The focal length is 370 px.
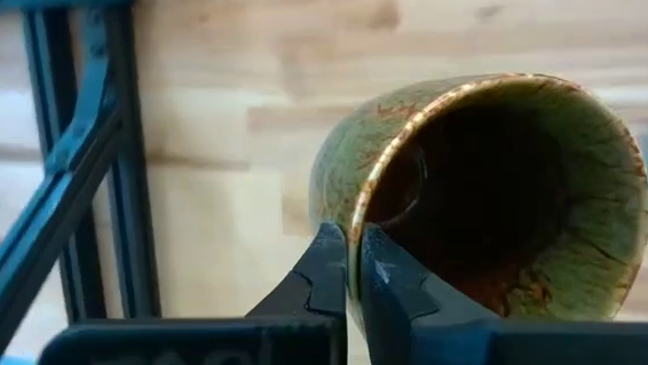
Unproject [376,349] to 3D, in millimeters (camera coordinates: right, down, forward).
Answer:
(11, 35, 79)

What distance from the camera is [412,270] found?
0.076 meters

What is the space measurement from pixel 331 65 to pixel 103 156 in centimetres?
15.5

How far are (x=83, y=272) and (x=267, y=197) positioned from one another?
0.162 metres

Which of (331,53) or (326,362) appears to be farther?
(331,53)

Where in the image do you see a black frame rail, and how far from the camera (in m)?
(111,166), 0.255 m

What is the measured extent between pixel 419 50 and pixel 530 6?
0.203ft

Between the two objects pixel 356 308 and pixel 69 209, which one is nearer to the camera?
pixel 356 308

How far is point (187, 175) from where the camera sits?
26.7 centimetres

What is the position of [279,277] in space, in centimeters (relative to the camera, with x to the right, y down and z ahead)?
(-3.2, 6.9, 27.0)

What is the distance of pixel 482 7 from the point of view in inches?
8.09

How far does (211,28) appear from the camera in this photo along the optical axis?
0.240 metres

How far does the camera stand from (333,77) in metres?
0.231

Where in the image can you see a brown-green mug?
(489,199)

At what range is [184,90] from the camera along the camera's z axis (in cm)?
25.4

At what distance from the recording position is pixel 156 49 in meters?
0.252

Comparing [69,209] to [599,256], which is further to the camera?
[69,209]

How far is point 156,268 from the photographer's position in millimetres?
288

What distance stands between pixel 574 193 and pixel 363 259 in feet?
0.298
